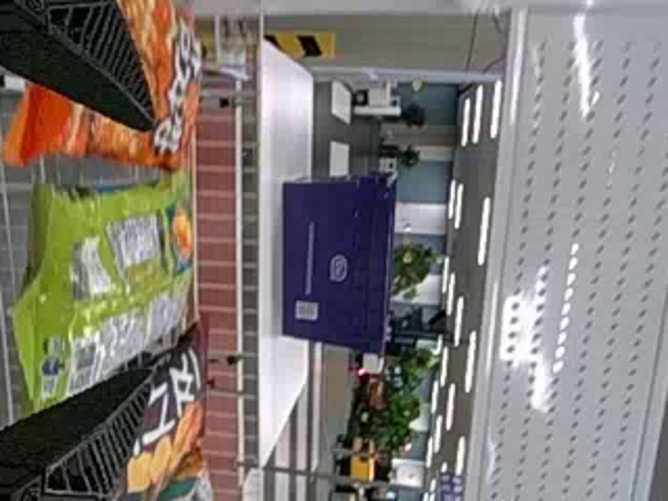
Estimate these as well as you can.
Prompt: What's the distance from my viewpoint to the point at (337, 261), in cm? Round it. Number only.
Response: 136

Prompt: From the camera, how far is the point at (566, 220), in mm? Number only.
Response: 447

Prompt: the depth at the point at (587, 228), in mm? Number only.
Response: 446

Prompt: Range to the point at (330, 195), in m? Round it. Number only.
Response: 1.33

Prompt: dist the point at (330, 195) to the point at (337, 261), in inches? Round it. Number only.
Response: 8

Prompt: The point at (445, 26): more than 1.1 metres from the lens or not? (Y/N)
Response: Y.

